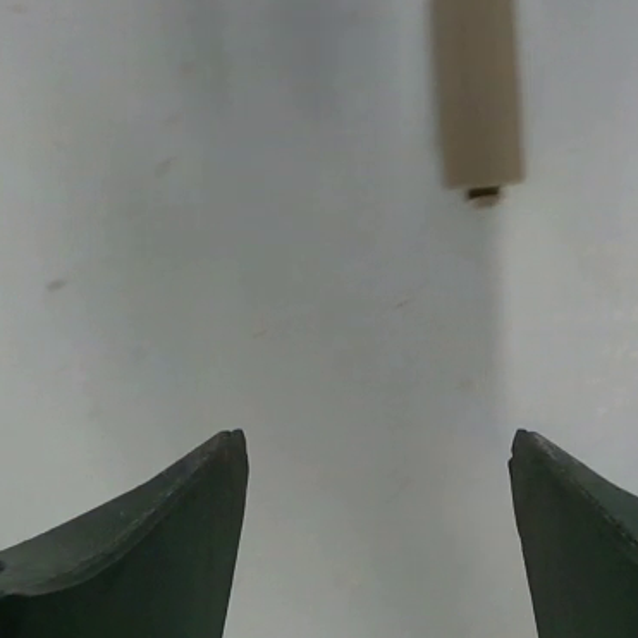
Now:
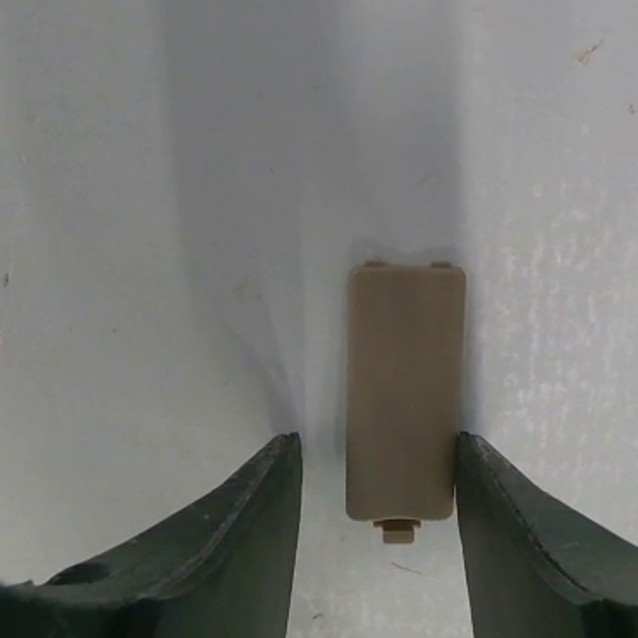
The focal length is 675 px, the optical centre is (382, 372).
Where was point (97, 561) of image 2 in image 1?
on the gripper
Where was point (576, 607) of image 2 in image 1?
on the gripper
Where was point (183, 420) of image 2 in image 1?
[308, 127]
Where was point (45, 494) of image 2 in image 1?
[207, 195]
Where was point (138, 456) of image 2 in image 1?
[275, 160]
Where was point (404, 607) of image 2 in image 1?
[472, 299]
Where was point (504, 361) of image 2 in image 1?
[545, 67]
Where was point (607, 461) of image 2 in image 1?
[632, 154]
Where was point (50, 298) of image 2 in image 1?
[225, 33]
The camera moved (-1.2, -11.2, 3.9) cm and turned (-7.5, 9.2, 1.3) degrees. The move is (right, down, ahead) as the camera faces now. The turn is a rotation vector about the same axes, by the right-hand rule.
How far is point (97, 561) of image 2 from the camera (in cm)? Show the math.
In image 1: it moves with the camera, so can't triangulate
Depth by eye ≈ 8.1 cm
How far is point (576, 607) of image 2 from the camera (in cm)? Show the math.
In image 1: it moves with the camera, so can't triangulate
Depth by eye ≈ 5.8 cm
